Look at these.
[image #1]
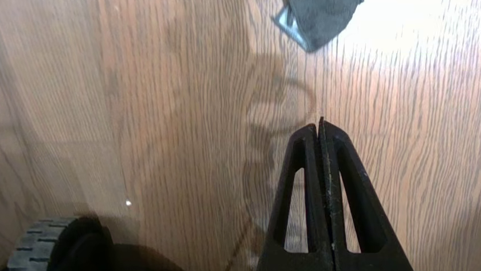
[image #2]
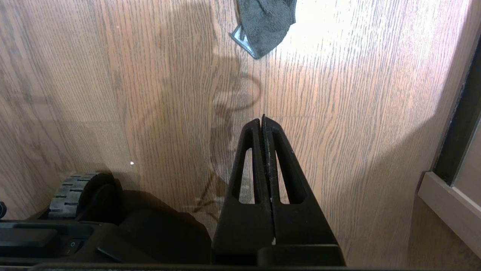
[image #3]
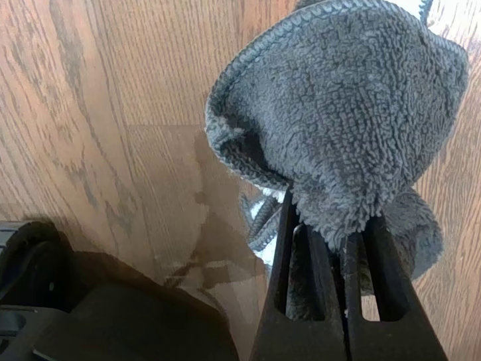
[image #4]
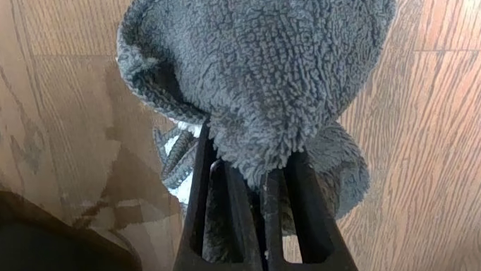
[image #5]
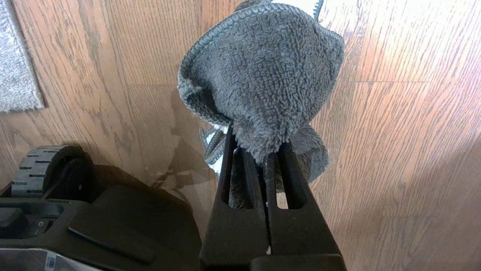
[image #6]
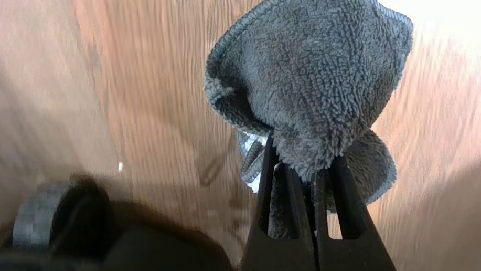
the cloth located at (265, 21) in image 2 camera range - 357 millimetres.
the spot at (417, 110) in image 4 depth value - 497 millimetres.
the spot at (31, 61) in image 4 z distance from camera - 445 millimetres.
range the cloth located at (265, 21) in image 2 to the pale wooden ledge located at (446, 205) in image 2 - 449 millimetres.
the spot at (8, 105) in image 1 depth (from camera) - 536 millimetres.
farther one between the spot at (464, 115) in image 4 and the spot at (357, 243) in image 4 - The spot at (357, 243) in image 4.
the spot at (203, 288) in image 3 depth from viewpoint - 561 millimetres.
